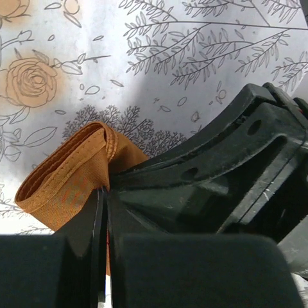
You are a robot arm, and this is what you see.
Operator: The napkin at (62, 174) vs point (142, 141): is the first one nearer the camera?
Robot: yes
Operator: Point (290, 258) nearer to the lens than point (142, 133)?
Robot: yes
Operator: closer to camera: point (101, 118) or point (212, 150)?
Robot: That would be point (212, 150).
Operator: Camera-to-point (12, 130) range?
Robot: It's about 14.3 cm away.
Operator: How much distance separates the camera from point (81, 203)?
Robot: Somewhere near 14.9 cm.
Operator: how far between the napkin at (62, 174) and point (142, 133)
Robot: About 6.1 cm.
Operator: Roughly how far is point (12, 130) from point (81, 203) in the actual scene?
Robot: They're about 5.6 cm apart.
